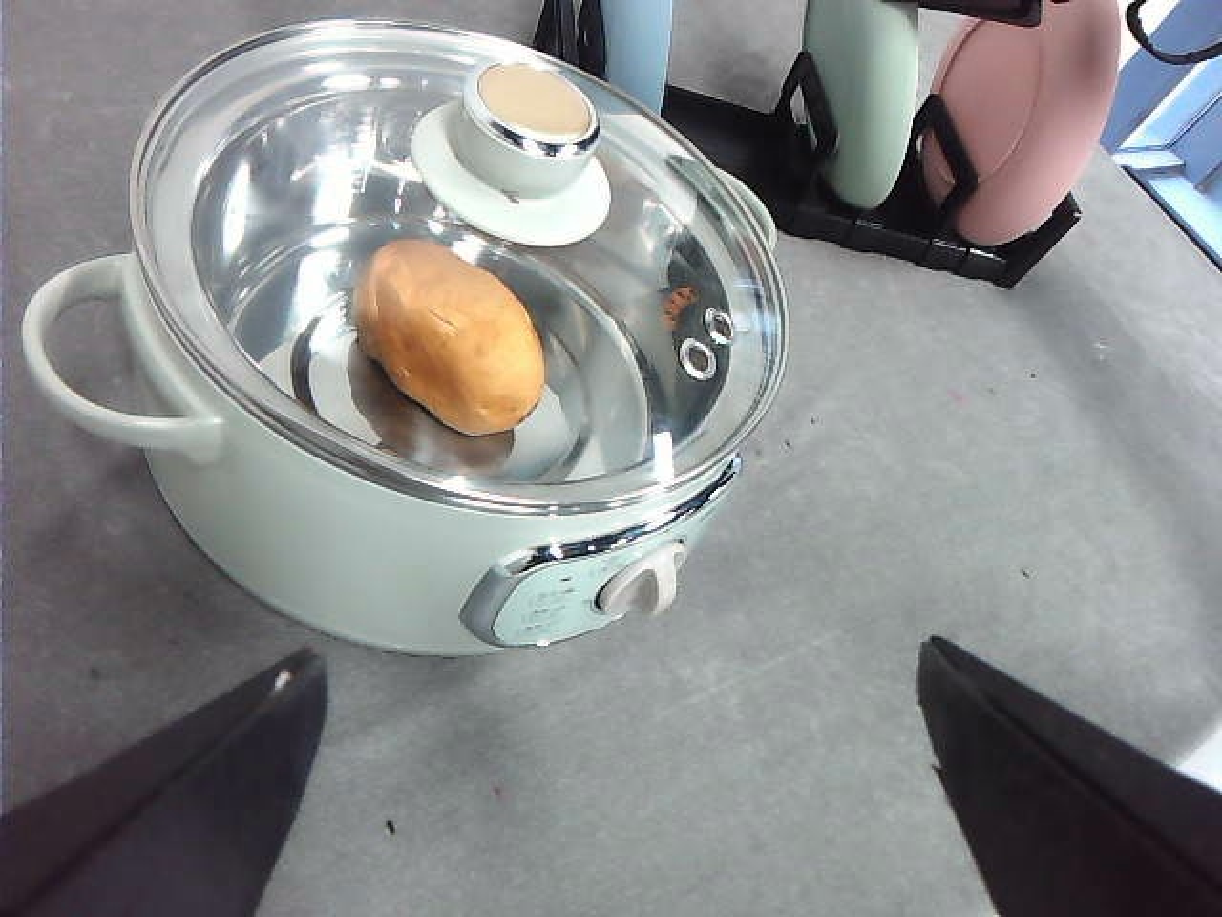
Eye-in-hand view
### At what distance from the camera does the potato @ x=443, y=325 appear?
35.0 cm

### For a two-finger grasp, how wide is the potato @ x=443, y=325?
8.9 cm

